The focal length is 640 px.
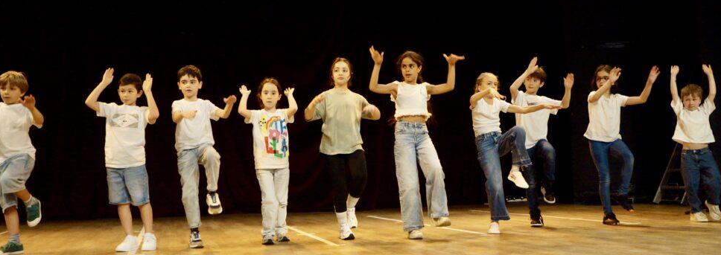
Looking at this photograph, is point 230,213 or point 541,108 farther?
point 230,213

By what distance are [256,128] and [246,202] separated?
3.98 metres

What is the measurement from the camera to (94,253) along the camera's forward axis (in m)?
4.03

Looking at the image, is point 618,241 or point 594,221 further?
point 594,221

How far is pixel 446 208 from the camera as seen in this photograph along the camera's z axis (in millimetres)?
4437

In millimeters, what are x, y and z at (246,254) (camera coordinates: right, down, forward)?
(-676, 752, 3774)

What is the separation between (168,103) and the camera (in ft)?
25.8

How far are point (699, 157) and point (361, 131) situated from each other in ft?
13.8

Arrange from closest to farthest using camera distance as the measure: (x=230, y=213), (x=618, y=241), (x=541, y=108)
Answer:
(x=618, y=241), (x=541, y=108), (x=230, y=213)

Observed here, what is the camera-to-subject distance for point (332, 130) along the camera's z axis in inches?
174

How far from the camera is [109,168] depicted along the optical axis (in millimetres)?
4074

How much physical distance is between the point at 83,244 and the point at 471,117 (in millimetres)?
5958

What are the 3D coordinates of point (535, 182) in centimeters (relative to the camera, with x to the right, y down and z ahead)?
(145, 46, 531)

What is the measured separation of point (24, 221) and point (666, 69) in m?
8.24

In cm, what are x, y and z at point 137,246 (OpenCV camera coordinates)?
(-143, 77, 410)

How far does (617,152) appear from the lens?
5331mm

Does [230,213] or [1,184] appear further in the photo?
[230,213]

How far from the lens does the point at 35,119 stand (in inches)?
165

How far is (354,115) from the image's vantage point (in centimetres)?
448

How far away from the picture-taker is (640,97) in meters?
5.42

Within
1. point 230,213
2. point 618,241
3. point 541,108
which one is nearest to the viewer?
point 618,241

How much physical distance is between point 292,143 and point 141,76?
2062 mm

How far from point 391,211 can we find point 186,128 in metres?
4.31
